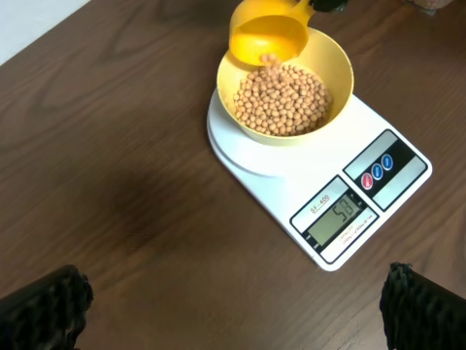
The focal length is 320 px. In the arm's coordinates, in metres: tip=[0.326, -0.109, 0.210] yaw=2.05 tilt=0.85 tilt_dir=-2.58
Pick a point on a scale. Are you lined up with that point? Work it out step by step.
Scale: at (331, 185)
Where the gripper would land, going straight down: (259, 297)
Gap right in the picture ≈ 0.072 m
Gap up in the picture ≈ 0.101 m
Picture right, in the arm's axes = (cos(yaw), sin(yaw)) = (cos(2.05), sin(2.05)) = (-0.461, 0.887)
Picture up, in the arm's axes = (-sin(yaw), cos(yaw)) = (-0.887, -0.461)
Move = gap right * picture right + gap up * picture up = 0.072 * (-0.461, 0.887) + 0.101 * (-0.887, -0.461) = (-0.123, 0.017) m
New position = tip + move = (0.326, -0.109) + (-0.123, 0.017) = (0.203, -0.092) m
Length of the move = sqrt((-0.123)^2 + 0.017^2) = 0.124 m
Lined up (within 0.02 m)? 0.124 >= 0.02, so no
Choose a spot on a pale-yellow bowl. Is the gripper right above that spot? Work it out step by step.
Pale-yellow bowl: at (323, 58)
Where the gripper would land, going straight down: (259, 297)
Gap right in the picture ≈ 0.068 m
Gap up in the picture ≈ 0.211 m
Picture right, in the arm's axes = (cos(yaw), sin(yaw)) = (cos(2.05), sin(2.05)) = (-0.461, 0.887)
Picture up, in the arm's axes = (-sin(yaw), cos(yaw)) = (-0.887, -0.461)
Move = gap right * picture right + gap up * picture up = 0.068 * (-0.461, 0.887) + 0.211 * (-0.887, -0.461) = (-0.219, -0.037) m
New position = tip + move = (0.326, -0.109) + (-0.219, -0.037) = (0.107, -0.146) m
Length of the move = sqrt((-0.219)^2 + (-0.037)^2) = 0.222 m
Lined up (within 0.02 m)? 0.222 >= 0.02, so no
